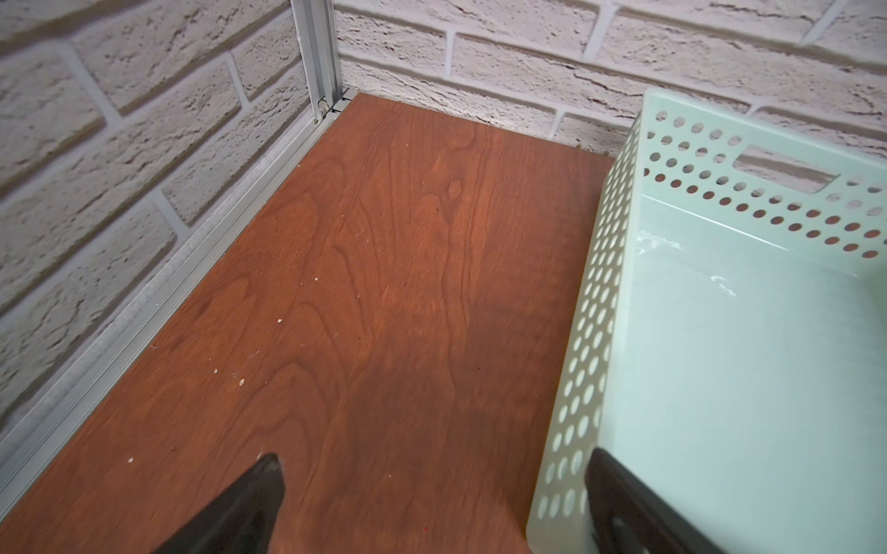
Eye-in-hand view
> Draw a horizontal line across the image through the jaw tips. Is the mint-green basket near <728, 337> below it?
No.
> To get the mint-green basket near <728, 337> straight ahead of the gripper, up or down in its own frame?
Down.
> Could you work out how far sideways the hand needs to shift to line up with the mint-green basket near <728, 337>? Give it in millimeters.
216 mm right.
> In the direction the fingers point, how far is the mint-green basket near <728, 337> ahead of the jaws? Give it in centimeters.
12.6 cm.
